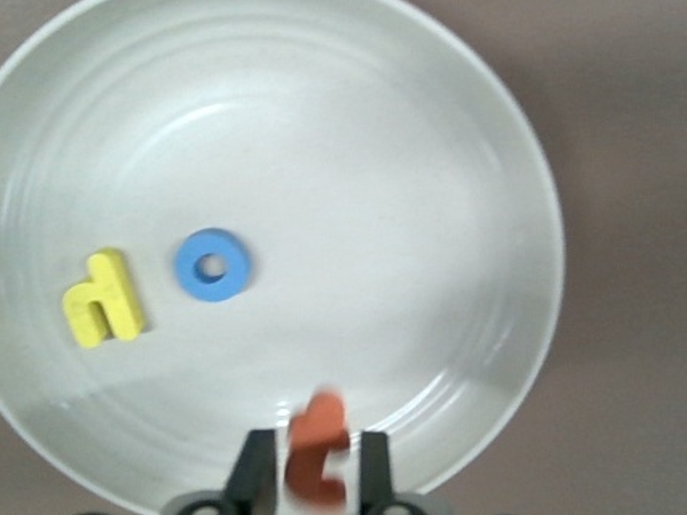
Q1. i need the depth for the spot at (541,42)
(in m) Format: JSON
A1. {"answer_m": 0.200}

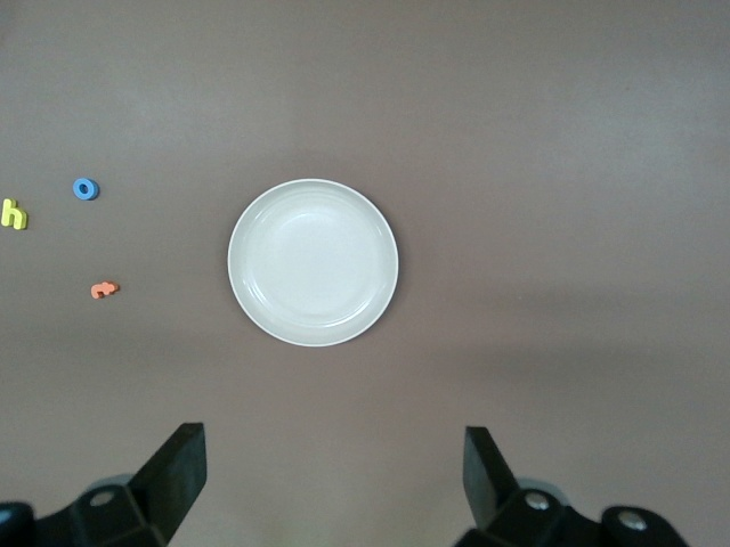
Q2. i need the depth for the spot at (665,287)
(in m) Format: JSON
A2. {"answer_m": 0.535}

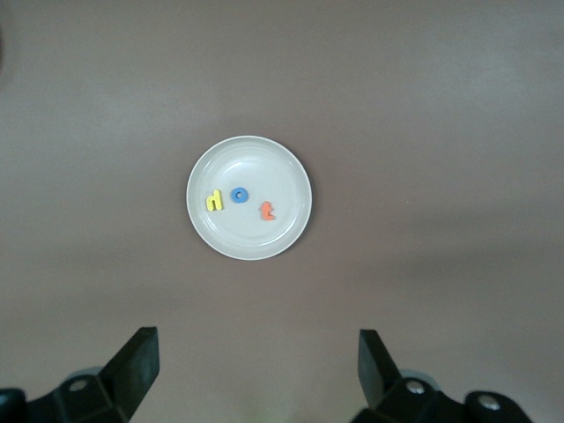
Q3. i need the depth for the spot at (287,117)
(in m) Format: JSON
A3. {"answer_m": 0.535}

